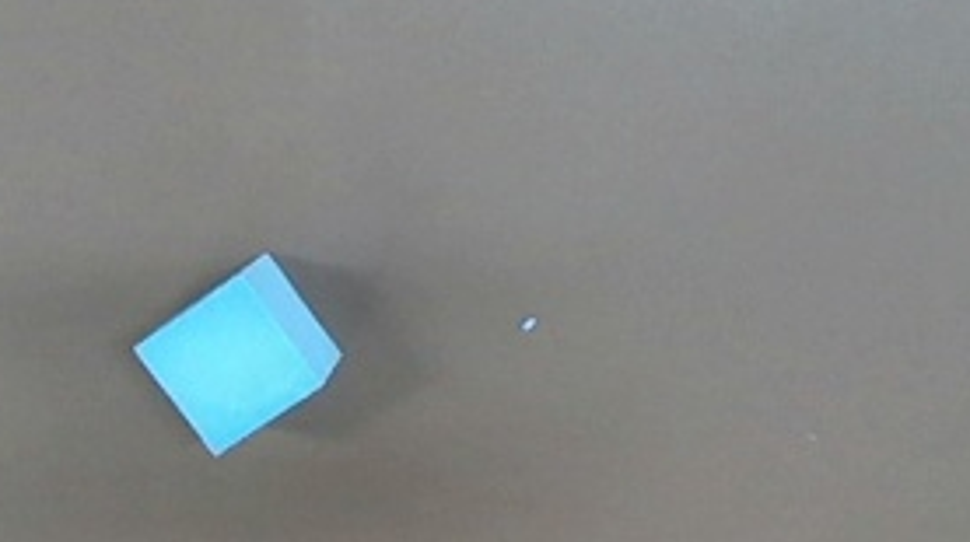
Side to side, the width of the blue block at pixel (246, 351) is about 0.070 m.
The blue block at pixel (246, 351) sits 0.586 m from the camera.
